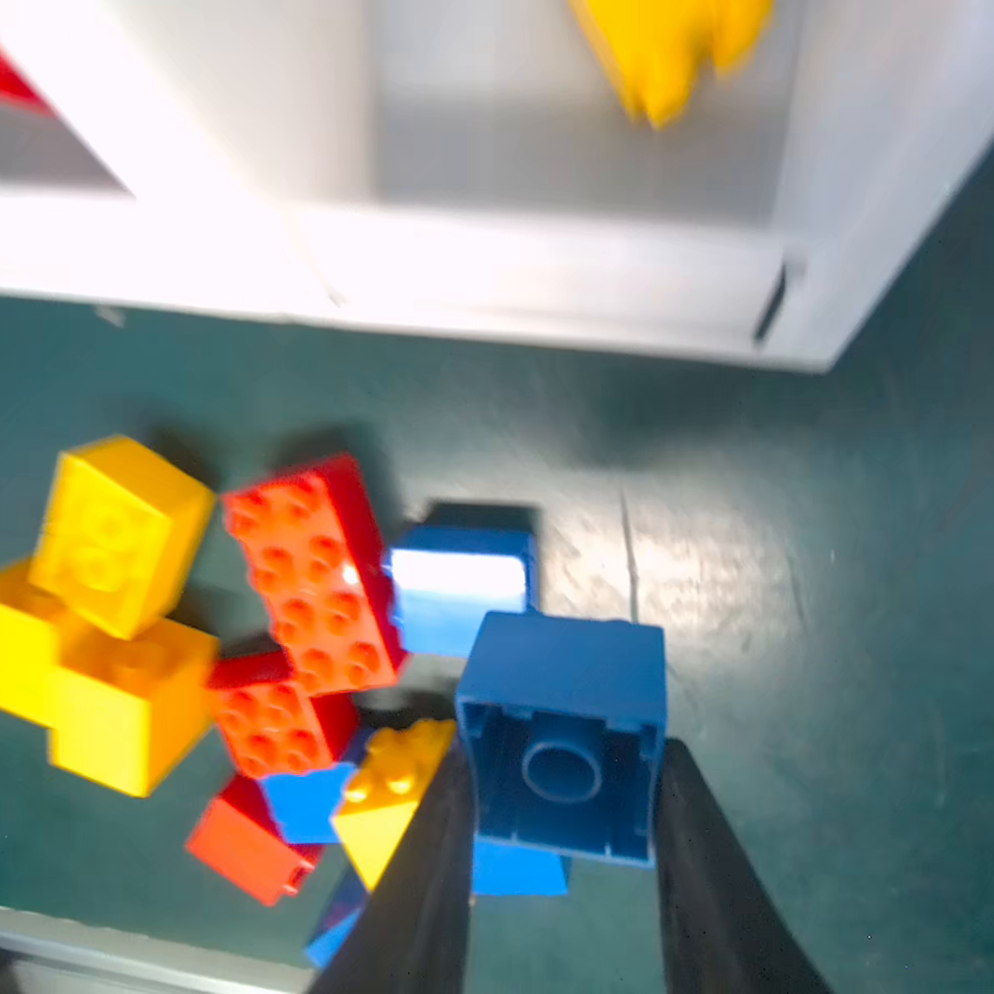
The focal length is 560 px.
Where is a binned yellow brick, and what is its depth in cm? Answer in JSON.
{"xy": [129, 509], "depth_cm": 16.6}
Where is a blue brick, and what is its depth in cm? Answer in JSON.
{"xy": [566, 681], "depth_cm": 8.5}
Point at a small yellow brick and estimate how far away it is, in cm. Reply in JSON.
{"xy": [129, 688], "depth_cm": 17.3}
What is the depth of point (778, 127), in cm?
12.9
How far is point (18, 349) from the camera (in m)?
0.180
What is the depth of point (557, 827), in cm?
9.0
